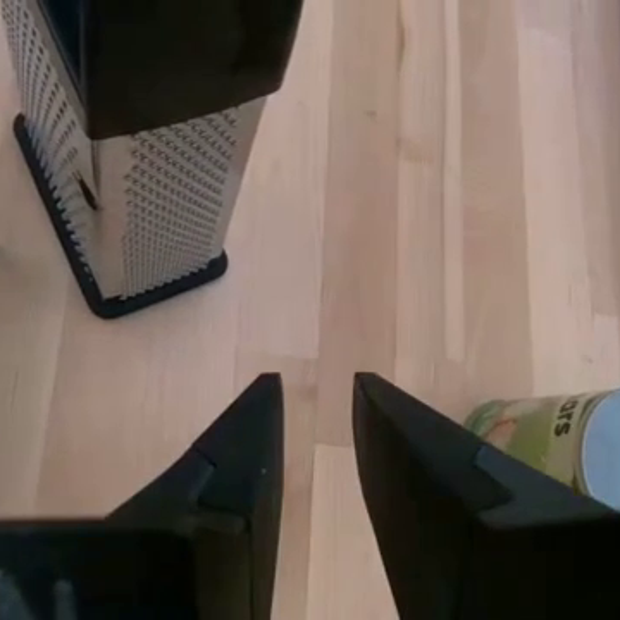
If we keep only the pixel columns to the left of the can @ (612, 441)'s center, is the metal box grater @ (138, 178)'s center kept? yes
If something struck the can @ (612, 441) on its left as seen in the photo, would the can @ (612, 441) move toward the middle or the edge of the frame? the edge
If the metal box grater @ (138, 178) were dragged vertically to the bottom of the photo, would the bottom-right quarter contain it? no
